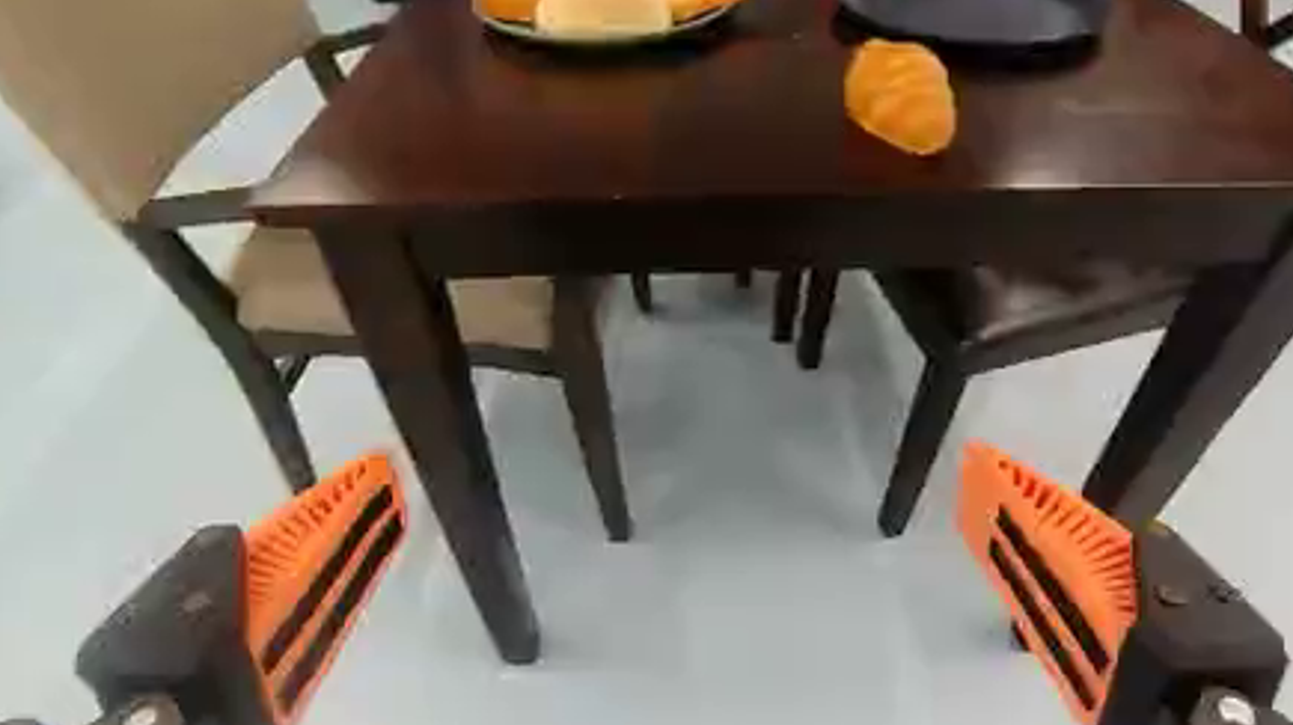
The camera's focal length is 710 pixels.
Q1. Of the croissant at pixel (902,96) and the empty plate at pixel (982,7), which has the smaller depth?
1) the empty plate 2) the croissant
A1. 2

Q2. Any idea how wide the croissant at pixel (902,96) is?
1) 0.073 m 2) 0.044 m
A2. 1

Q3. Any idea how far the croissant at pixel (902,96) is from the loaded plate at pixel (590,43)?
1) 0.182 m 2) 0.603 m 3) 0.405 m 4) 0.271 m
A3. 4

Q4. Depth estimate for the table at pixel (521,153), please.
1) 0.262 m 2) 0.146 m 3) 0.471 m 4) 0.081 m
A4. 3

